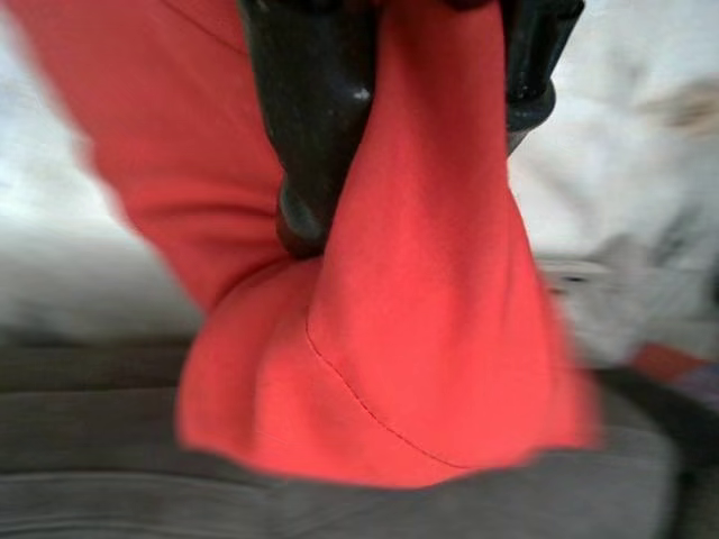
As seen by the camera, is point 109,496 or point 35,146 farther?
point 35,146

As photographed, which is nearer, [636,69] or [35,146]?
[35,146]

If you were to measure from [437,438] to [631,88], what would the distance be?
1.00 meters

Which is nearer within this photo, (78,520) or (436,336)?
(436,336)

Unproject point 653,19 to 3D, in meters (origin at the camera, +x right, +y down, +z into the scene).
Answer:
(0.542, -0.459, 0.817)

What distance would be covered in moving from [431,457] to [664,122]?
3.539 feet

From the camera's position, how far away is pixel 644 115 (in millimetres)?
878

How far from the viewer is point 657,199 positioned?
97.2 centimetres

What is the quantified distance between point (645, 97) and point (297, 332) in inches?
40.74

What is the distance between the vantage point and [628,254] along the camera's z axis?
3.274 feet

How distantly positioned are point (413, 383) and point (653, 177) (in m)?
1.09

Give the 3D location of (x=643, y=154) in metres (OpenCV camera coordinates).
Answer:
(0.584, -0.232, 0.911)

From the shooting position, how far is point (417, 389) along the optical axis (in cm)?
6.5

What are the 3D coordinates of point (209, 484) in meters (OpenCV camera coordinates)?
(-0.123, 0.177, 0.357)

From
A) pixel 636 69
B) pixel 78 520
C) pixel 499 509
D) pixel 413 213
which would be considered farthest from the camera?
pixel 636 69

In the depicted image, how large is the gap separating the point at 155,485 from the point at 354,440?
0.34 metres

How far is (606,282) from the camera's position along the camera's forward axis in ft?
2.83

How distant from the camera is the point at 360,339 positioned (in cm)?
6.1

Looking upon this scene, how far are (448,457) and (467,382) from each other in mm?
20

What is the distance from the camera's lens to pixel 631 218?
962 millimetres

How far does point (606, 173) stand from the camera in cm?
89.0

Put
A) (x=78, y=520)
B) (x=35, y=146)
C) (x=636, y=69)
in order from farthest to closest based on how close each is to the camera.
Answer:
1. (x=636, y=69)
2. (x=35, y=146)
3. (x=78, y=520)

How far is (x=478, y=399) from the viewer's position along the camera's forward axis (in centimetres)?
6.9
